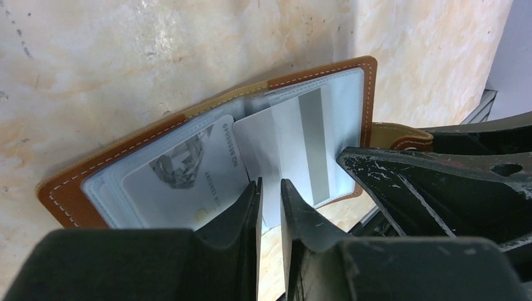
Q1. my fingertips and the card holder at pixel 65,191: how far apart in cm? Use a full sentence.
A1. The distance from the fingertips to the card holder at pixel 65,191 is 9.1 cm.

